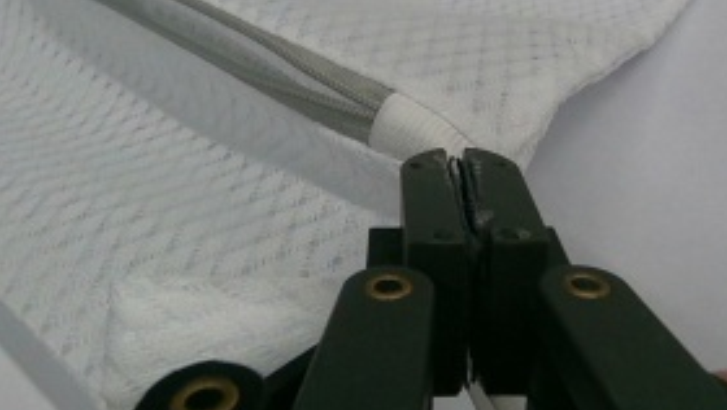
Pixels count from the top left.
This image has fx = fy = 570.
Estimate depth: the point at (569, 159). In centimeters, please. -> 16.4 cm
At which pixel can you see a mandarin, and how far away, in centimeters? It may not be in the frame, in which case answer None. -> None
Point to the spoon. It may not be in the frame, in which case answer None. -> None
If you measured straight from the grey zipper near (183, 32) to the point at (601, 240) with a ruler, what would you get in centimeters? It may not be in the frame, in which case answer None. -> 13.4 cm
